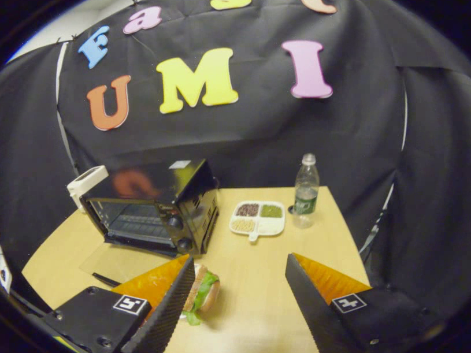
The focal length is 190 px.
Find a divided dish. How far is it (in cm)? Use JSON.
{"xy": [259, 217], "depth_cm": 55.5}
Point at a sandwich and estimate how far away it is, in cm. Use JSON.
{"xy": [202, 294], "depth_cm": 24.4}
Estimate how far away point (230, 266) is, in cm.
40.6
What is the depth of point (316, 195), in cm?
45.6
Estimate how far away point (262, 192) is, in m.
0.714
